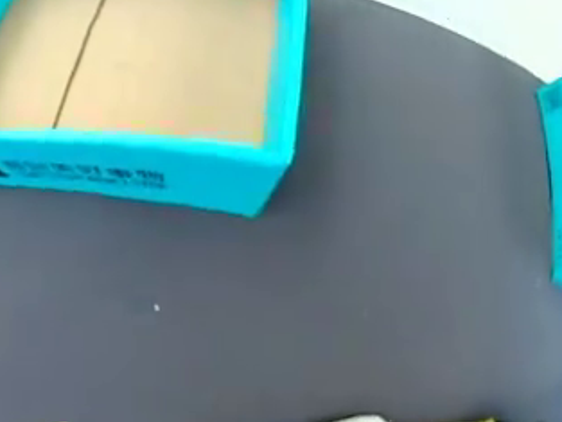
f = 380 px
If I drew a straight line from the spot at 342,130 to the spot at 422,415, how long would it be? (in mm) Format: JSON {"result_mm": 313}
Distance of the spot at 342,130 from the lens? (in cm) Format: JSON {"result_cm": 39}
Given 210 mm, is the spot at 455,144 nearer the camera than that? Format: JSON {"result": false}
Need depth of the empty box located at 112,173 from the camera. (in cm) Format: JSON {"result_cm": 26}
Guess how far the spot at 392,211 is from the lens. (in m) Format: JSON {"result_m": 0.39}
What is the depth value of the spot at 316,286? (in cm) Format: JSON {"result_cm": 35}
